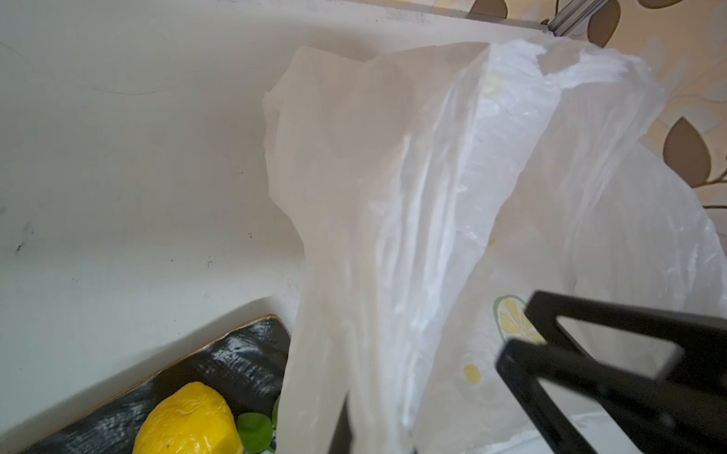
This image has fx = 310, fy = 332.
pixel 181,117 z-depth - 30.3 centimetres
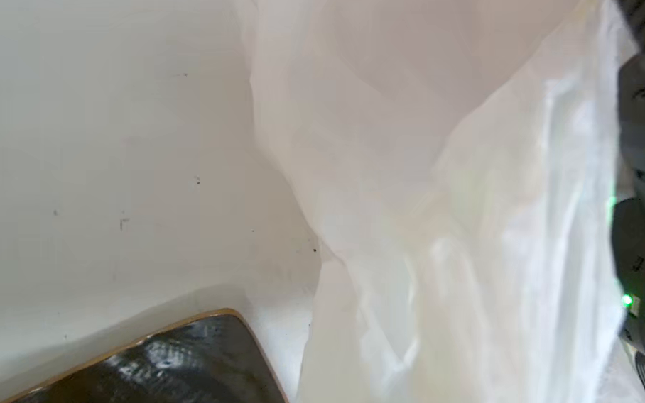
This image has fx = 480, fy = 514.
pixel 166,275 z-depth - 27.5 centimetres
